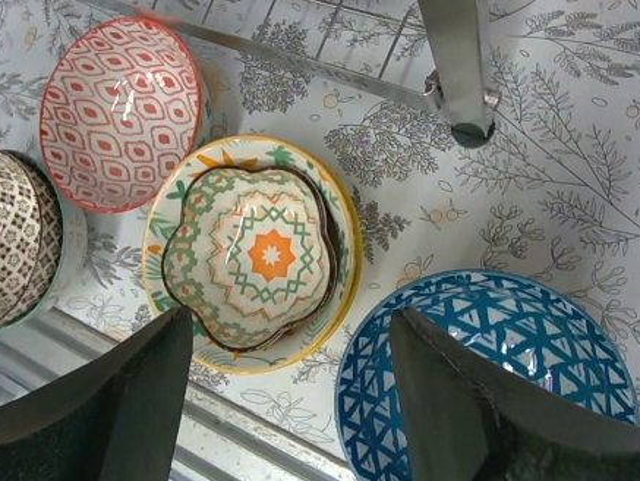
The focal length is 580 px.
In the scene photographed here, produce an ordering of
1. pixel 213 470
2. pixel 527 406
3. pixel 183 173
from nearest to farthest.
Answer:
pixel 527 406 < pixel 183 173 < pixel 213 470

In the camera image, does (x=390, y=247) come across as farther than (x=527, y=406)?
Yes

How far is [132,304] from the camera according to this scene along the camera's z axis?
1.273 ft

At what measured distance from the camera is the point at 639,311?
0.963 feet

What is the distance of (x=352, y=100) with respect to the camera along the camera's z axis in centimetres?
34.7

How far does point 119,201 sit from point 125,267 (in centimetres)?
6.3

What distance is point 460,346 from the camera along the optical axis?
0.348 ft

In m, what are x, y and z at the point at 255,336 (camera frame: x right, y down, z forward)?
(-0.034, 0.051, 0.304)

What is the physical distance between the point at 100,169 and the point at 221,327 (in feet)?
0.481

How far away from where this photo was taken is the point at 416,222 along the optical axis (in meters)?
0.331

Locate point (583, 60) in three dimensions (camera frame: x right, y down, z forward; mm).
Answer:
(140, -96, 308)

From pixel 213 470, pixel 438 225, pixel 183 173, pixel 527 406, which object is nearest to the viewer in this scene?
pixel 527 406

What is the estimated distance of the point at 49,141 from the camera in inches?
13.89

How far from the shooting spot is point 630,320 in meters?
0.294

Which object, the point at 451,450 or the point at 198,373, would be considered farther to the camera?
the point at 198,373

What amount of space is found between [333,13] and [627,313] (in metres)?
0.238

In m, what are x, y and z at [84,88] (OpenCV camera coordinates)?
(-0.155, -0.099, 0.365)

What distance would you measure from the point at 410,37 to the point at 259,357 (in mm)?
203

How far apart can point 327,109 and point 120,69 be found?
140mm

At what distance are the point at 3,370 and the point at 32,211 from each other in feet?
0.528

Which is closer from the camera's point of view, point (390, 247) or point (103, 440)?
point (103, 440)

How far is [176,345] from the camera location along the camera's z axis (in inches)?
5.04

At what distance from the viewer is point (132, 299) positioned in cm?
38.8
